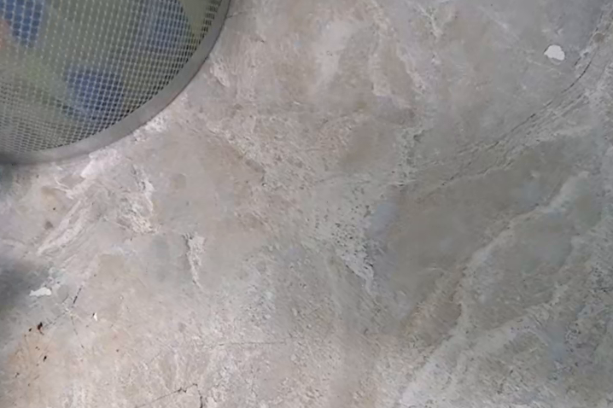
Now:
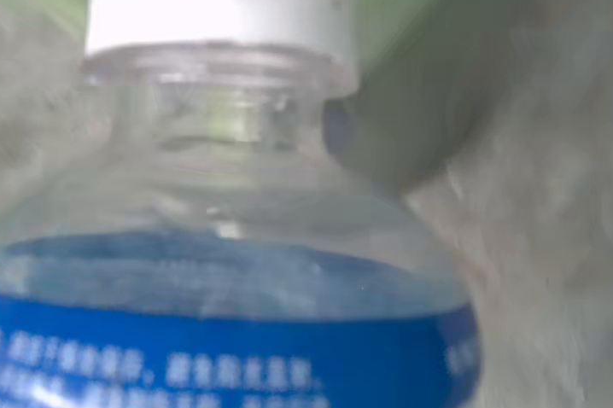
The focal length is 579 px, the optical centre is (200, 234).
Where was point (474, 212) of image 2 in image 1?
[243, 101]
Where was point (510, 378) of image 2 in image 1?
[300, 271]
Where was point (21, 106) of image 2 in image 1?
out of view
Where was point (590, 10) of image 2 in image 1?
out of view
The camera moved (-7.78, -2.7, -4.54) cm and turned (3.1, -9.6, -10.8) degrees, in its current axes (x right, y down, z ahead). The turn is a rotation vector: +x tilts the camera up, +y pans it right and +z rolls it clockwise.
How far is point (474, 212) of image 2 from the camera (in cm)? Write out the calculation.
Match in image 1: (243, 101)
Lens distortion: small, but non-square pixels can throw off triangulation
Depth ≈ 33.9 cm
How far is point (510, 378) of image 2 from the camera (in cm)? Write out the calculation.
Match in image 1: (300, 271)
Lens distortion: small, but non-square pixels can throw off triangulation
Depth ≈ 30.5 cm
